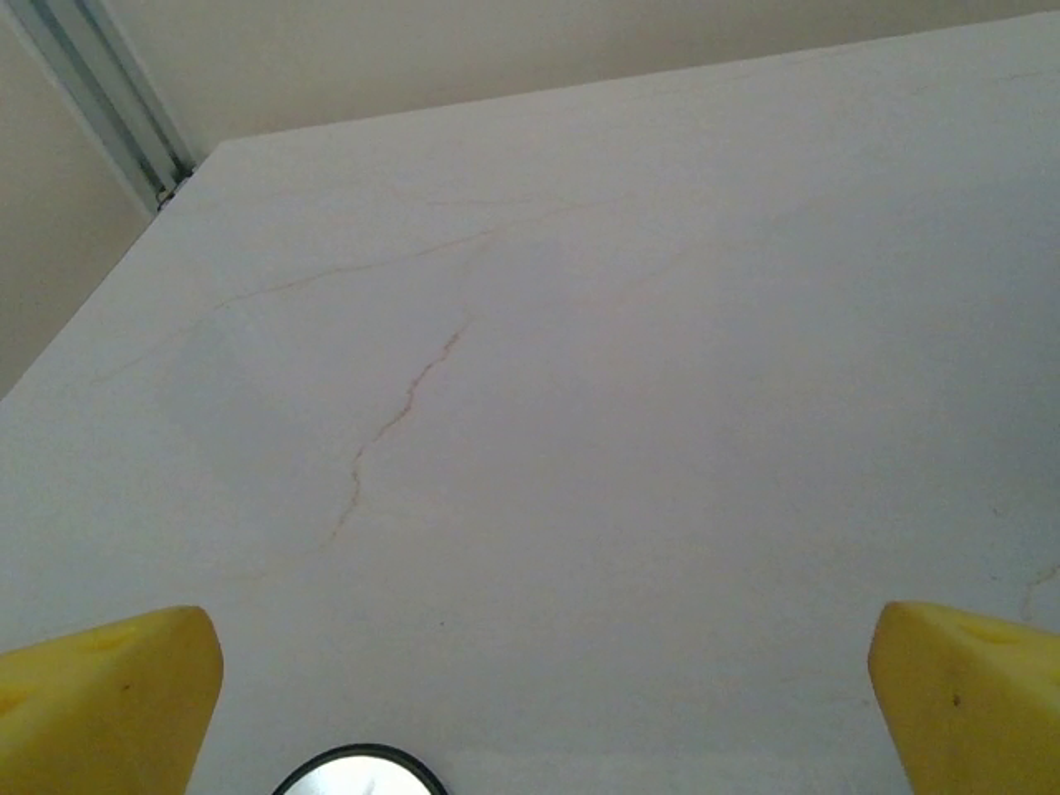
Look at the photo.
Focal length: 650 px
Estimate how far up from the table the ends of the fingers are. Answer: The drop is 0.068 meters.
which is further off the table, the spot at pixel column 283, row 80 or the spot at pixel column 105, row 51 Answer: It's the spot at pixel column 105, row 51.
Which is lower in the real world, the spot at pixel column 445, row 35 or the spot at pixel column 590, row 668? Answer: The spot at pixel column 590, row 668 is lower.
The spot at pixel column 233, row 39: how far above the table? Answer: It's 0.054 meters up.
